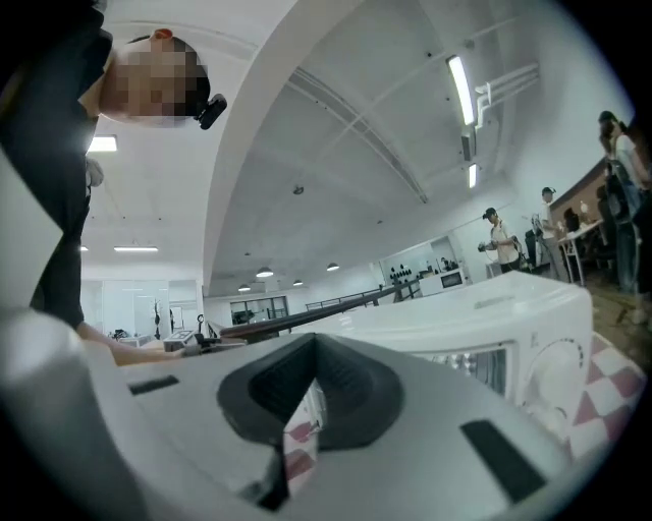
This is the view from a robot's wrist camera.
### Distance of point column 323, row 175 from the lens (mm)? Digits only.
3051

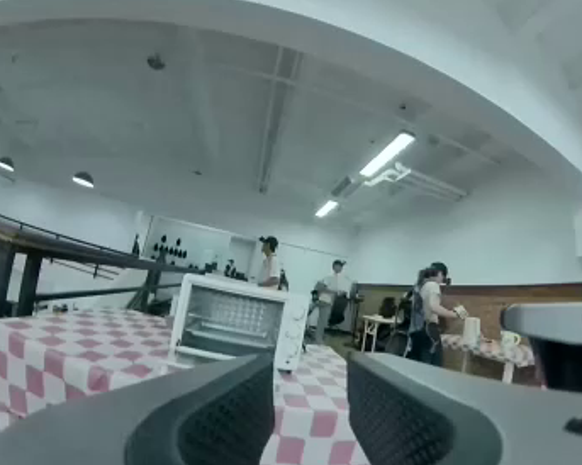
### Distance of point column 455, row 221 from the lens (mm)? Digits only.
3516

